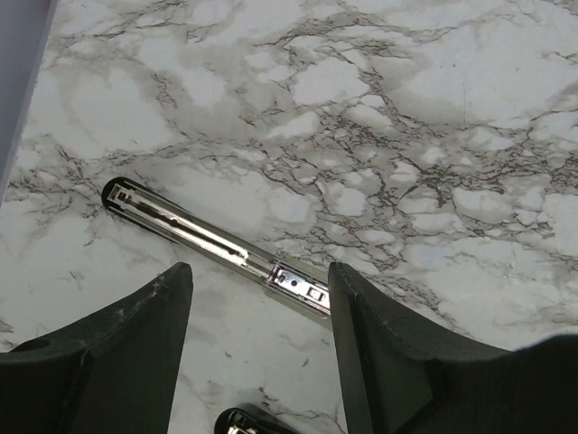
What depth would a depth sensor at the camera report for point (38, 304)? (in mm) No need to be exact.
That's 303mm.
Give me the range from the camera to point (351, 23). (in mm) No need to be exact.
316mm, roughly.
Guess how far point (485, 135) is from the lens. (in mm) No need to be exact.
That's 283mm.
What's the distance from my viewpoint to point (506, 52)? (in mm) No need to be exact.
About 294mm from the camera.
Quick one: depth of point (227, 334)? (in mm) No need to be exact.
278mm from the camera.
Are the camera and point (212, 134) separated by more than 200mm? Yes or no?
Yes.
